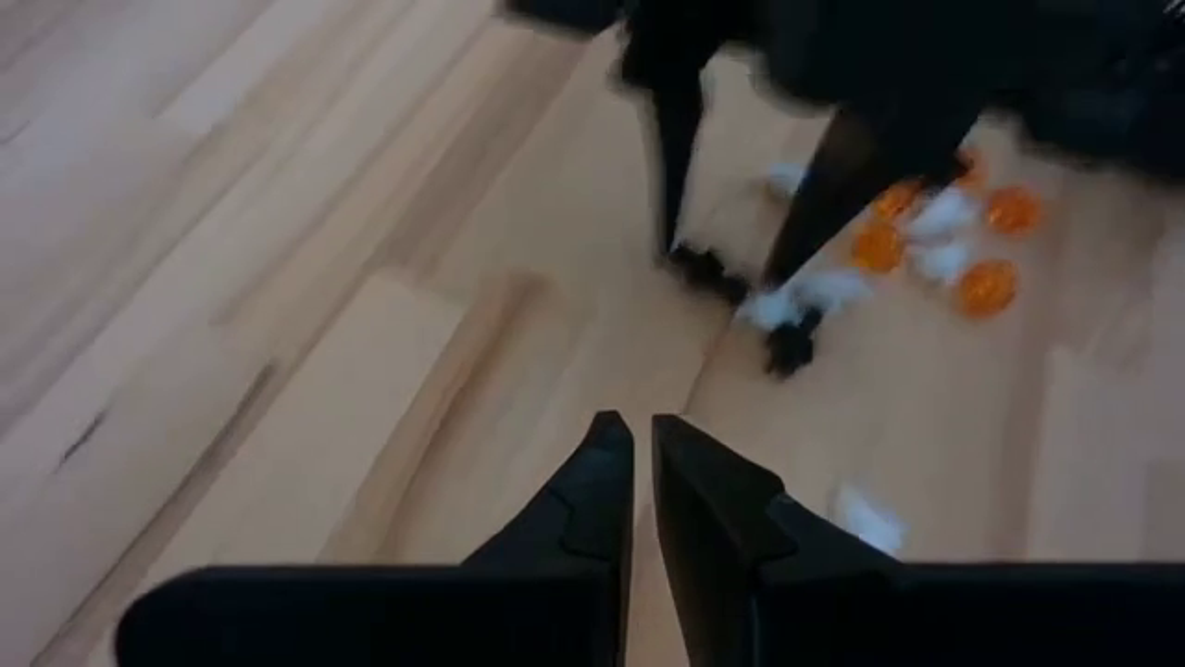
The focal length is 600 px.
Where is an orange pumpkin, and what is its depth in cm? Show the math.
Position in the image: (985, 289)
Edge pixels: (987, 262), (987, 315)
Size in pixels = 315 - 262 = 53 px
Physical size ~ 2.4 cm
Distance = focal length * physical size / size in pixels = 600 * 2.4 / 53 = 27.2 cm
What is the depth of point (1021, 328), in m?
0.265
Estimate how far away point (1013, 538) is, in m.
0.228
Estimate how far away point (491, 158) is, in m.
0.266
